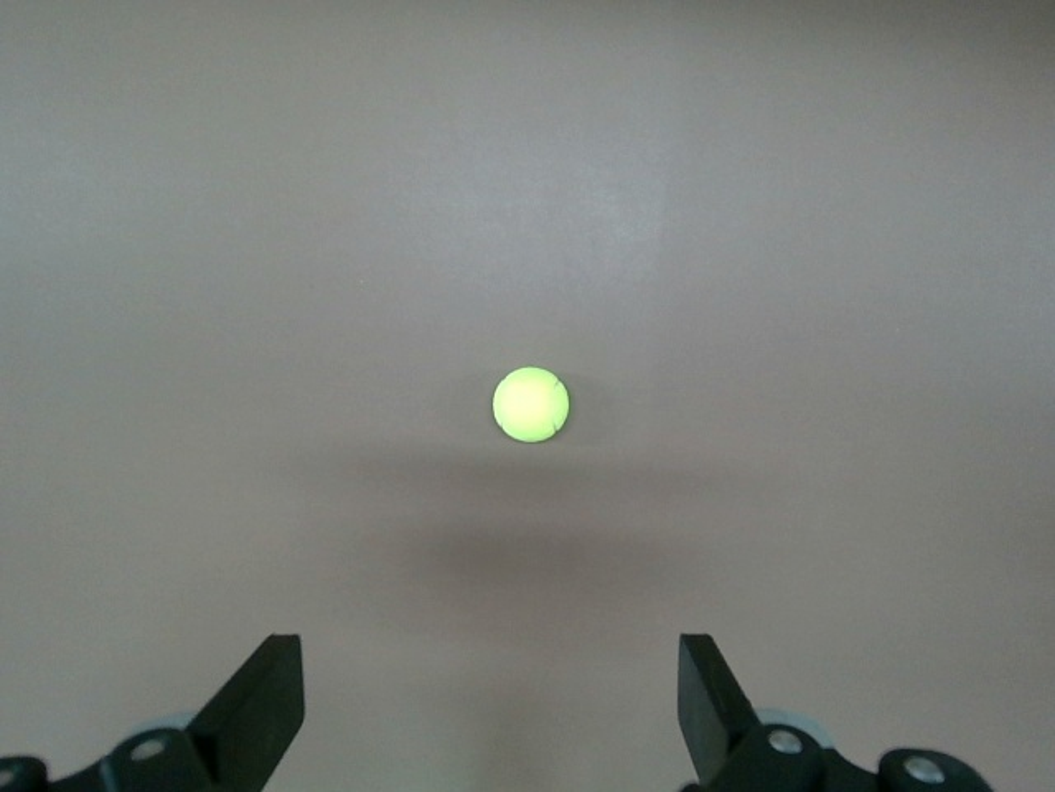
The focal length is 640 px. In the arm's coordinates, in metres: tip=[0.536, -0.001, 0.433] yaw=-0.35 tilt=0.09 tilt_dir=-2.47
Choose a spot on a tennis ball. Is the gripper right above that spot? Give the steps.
Tennis ball: pixel (529, 396)
Spot straight below the gripper: (542, 401)
Offset right in the picture ~ -0.010 m
Offset up in the picture ~ 0.004 m
Picture right, in the arm's axes = (cos(yaw), sin(yaw)) = (cos(-0.35), sin(-0.35)) = (0.939, -0.343)
Picture up, in the arm's axes = (-sin(yaw), cos(yaw)) = (0.343, 0.939)
Move = offset right * picture right + offset up * picture up = -0.010 * (0.939, -0.343) + 0.004 * (0.343, 0.939) = (-0.008, 0.007) m
Goal = tip + move = (0.536, -0.001) + (-0.008, 0.007) = (0.528, 0.006) m
Distance to move = sqrt((-0.008)**2 + 0.007**2) = 0.011 m
Lined up (within 0.02 m)? 0.011 < 0.02, so yes
